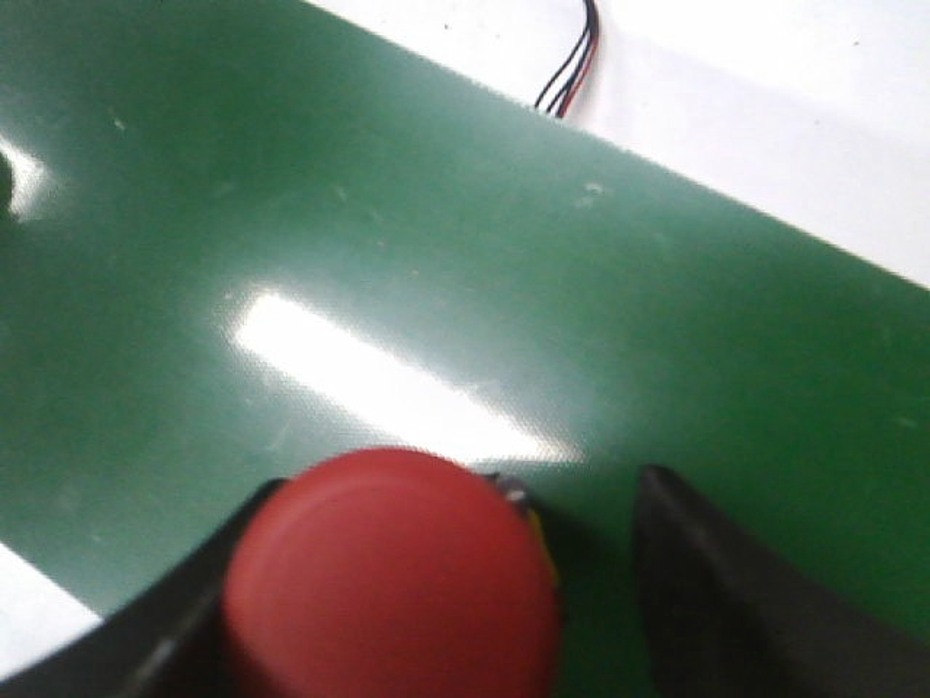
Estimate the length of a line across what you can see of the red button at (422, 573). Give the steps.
Actual size ≈ 3.9 cm
Opposite edges: (230, 573), (550, 573)
Apparent size = 550 − 230 = 320 px
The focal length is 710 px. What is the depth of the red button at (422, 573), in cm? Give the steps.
Distance = focal length × actual size / apparent size = 710 × 3.9 / 320 = 8.7 cm
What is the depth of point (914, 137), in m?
0.233
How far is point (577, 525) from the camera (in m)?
0.149
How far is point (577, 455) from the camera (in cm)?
15.2
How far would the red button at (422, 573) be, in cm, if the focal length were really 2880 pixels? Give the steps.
Distance = focal length × actual size / apparent size = 2880 × 3.9 / 320 = 35.1 cm
